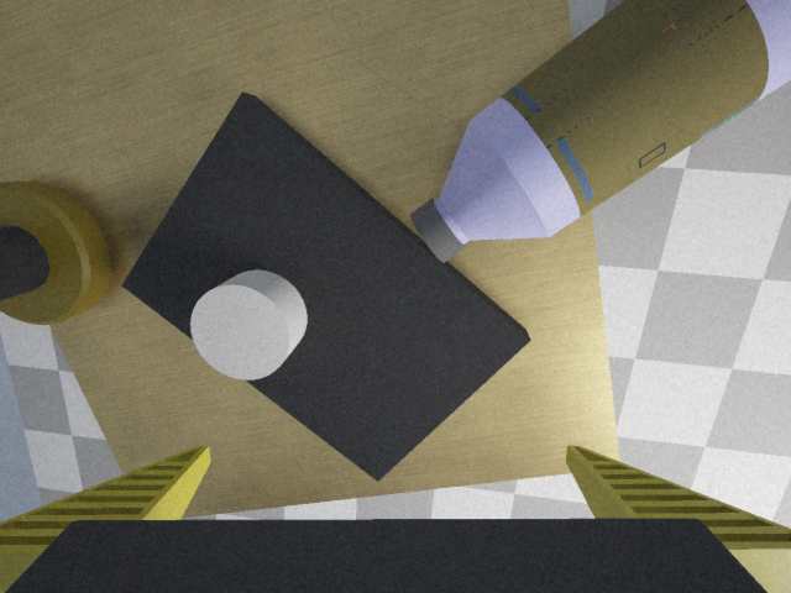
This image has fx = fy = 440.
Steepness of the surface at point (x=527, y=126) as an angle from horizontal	31 degrees
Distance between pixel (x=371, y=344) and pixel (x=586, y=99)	16.5 cm
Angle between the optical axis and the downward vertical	19 degrees
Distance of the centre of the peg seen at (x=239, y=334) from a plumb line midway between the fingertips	9.3 cm
